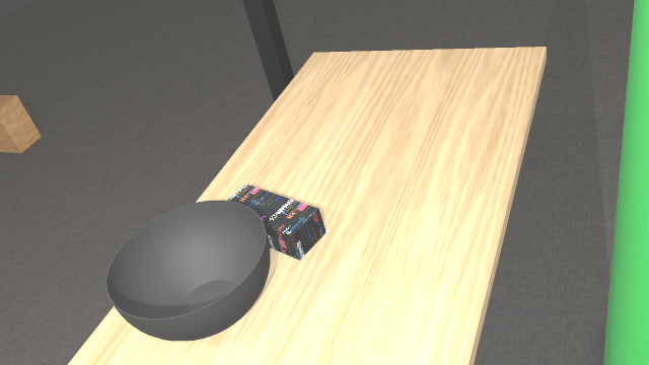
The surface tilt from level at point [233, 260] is 43 deg.
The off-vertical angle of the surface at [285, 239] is 1 deg.
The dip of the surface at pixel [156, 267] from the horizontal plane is 57 deg.
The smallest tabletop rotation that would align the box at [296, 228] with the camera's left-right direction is 38 deg.
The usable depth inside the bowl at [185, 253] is 10.1 centimetres.
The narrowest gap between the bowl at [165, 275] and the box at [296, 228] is 2.7 centimetres.
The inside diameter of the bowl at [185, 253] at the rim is 21.2 centimetres.
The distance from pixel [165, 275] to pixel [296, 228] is 20.1 centimetres.
